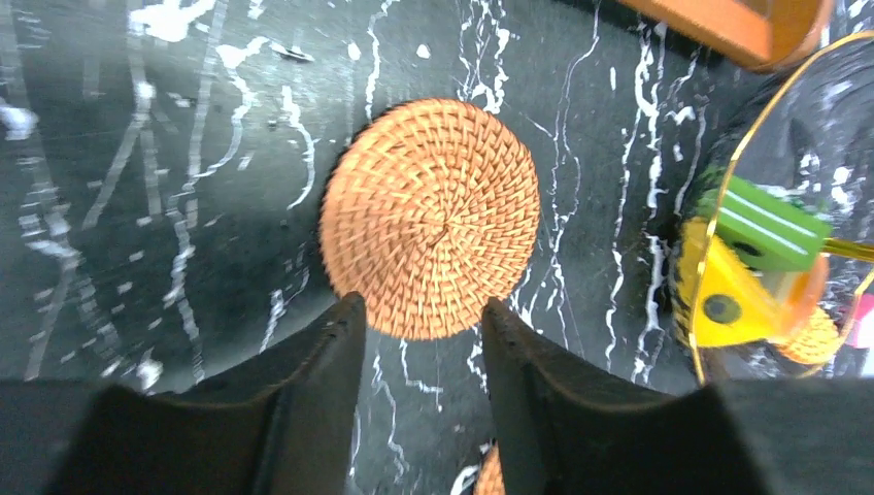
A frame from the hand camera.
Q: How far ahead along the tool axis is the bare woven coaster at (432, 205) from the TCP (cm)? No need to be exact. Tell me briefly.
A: Roughly 4 cm.
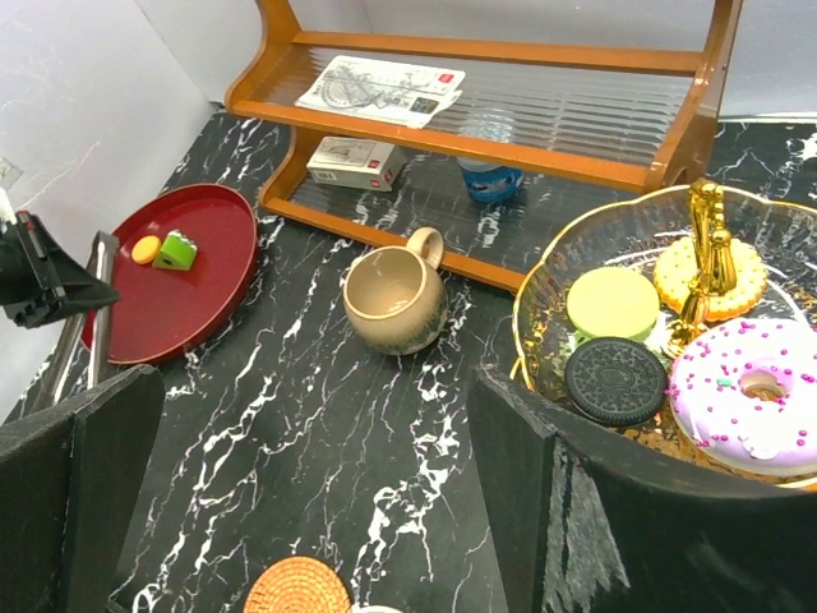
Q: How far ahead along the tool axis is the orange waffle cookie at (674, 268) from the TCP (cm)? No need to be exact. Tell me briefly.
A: Roughly 11 cm.
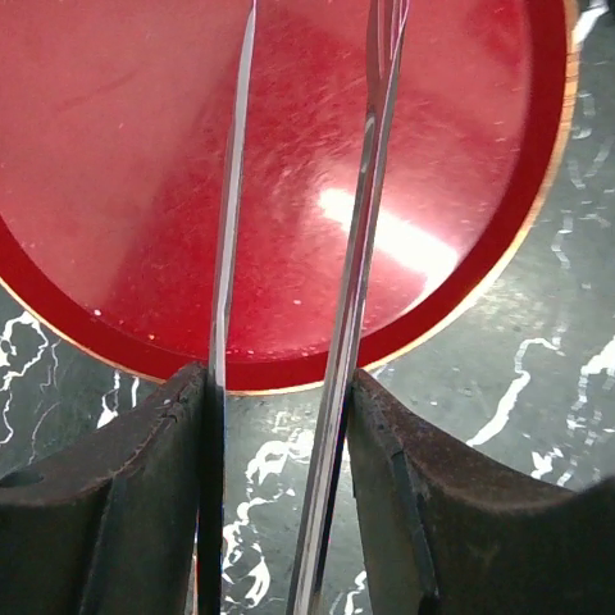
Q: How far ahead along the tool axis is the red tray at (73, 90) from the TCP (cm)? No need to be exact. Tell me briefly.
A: Roughly 18 cm.
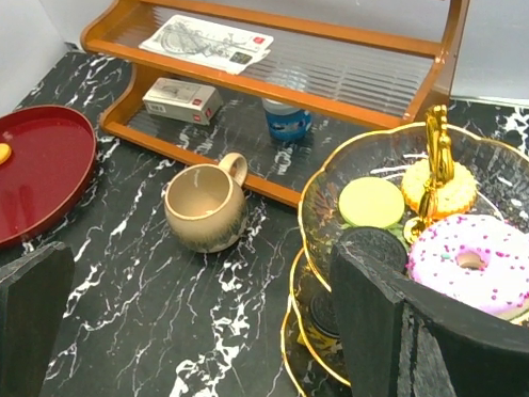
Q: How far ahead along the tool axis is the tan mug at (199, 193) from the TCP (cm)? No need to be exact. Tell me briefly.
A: Roughly 30 cm.
